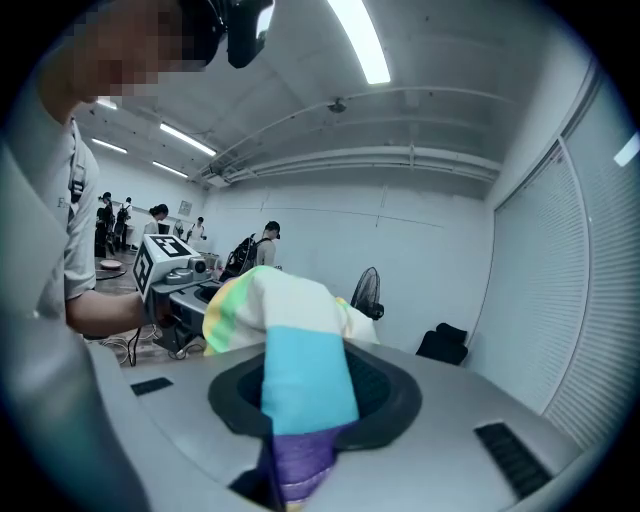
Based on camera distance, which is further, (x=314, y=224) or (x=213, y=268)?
(x=213, y=268)

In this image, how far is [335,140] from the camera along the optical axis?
2.11 metres

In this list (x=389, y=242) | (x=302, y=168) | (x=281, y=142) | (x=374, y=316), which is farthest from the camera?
(x=281, y=142)

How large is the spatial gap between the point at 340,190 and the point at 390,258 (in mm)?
1294

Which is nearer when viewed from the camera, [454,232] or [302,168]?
[454,232]

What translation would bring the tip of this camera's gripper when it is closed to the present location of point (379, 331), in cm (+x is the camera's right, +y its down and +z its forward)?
(72.8, 81.2, 157.2)

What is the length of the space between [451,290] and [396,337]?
833 mm

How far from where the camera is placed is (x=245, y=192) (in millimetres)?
3504

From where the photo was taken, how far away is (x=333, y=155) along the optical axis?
171.4 centimetres

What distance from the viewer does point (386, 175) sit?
192.1 cm

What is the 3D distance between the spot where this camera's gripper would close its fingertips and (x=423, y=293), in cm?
186.8

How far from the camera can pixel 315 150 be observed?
7.511 feet

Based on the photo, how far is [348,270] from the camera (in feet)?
6.50

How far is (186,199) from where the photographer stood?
407.5cm

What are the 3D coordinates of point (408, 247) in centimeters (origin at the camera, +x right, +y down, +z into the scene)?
(106.4, -15.9, 167.1)

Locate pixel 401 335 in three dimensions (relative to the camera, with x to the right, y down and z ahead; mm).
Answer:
(954, 881, 1548)

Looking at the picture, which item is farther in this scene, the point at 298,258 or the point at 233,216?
the point at 233,216

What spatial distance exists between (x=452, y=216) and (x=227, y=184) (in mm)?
5163

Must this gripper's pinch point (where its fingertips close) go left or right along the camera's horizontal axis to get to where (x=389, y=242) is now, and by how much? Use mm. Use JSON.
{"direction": "right", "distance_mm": 873}

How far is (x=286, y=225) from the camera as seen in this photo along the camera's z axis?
8.616 feet

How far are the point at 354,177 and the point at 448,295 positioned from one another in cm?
206.4

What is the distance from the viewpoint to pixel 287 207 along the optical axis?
8.829ft

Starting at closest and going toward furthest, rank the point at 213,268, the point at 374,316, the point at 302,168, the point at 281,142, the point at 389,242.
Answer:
the point at 374,316 < the point at 389,242 < the point at 302,168 < the point at 281,142 < the point at 213,268

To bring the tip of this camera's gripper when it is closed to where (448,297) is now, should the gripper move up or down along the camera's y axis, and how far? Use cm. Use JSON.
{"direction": "down", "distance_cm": 35.8}

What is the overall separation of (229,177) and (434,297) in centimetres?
464.5

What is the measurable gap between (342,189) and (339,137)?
0.94 m

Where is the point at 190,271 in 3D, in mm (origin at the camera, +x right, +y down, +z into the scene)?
(-176, 15, 168)
